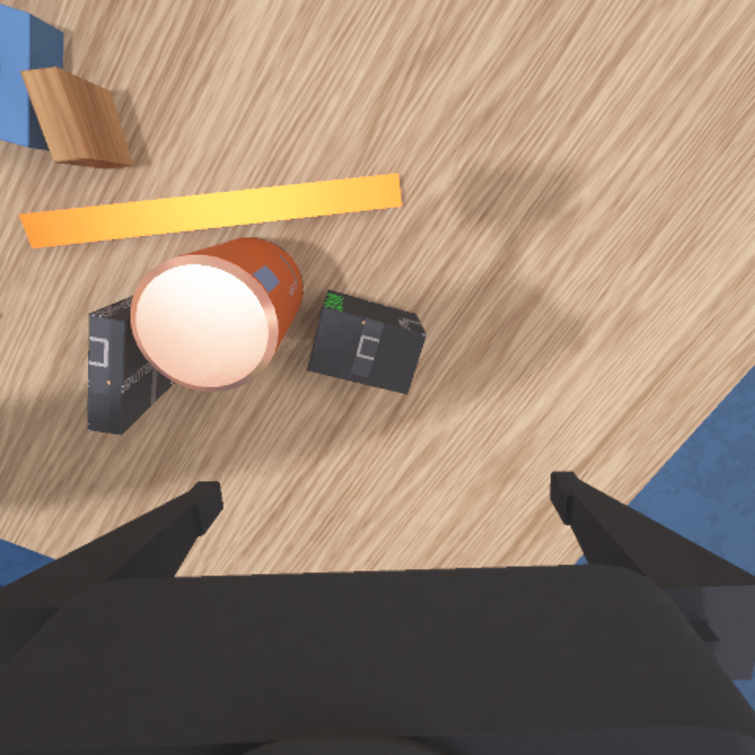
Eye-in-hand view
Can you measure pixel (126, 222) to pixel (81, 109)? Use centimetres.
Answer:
approximately 6cm
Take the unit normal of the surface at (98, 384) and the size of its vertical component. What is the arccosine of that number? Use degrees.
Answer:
approximately 0 degrees
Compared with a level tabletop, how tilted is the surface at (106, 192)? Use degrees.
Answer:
approximately 0 degrees
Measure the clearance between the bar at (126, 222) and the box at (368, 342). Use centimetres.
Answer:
approximately 5cm
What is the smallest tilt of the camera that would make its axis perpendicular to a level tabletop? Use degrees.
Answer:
approximately 20 degrees
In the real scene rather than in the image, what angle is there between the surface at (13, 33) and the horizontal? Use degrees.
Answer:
approximately 0 degrees
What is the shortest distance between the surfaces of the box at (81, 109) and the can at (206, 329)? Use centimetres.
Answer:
approximately 7cm
